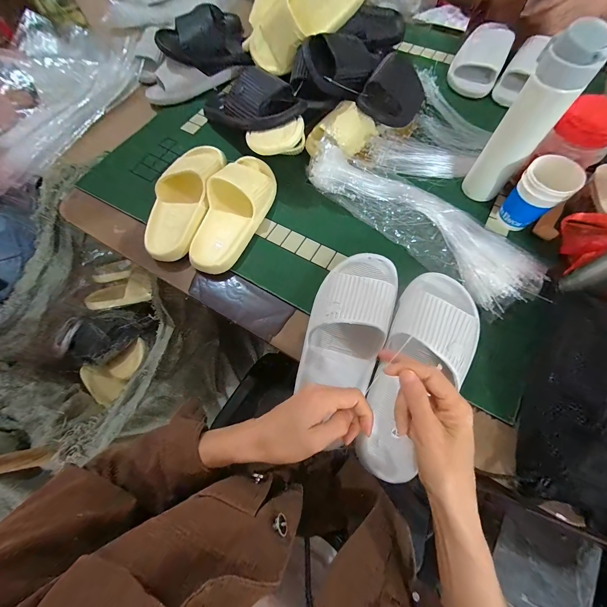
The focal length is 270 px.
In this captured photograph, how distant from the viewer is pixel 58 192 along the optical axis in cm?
57.1

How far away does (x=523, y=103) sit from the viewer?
1.223 ft

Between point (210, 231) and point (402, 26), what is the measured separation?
2.247ft

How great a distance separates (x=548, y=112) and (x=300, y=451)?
0.526 meters

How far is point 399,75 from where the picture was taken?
0.513 metres

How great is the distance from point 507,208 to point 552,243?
9.8cm

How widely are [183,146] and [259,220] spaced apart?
328mm

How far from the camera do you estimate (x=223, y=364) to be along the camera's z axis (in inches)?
30.09

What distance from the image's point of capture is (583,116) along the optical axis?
0.374 metres

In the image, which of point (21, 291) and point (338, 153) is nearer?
point (338, 153)

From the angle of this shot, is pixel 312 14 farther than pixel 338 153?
Yes

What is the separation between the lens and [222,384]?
77.1 cm

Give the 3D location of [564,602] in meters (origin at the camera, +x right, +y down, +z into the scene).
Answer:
(0.764, 0.876, 0.778)

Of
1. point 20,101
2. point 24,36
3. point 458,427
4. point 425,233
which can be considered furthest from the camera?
point 24,36

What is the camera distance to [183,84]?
655mm

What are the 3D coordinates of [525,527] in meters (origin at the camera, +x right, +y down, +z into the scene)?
(0.699, 0.704, 0.835)

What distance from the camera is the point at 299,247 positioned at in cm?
46.9

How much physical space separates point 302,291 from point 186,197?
290mm

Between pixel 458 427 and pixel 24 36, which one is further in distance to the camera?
pixel 24 36

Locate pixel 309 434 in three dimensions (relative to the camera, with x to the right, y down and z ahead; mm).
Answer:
(5, 122, 247)

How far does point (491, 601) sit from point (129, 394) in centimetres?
58.8

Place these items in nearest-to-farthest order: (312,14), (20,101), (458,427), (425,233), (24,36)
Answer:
(458,427), (425,233), (312,14), (20,101), (24,36)

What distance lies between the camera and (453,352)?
325mm
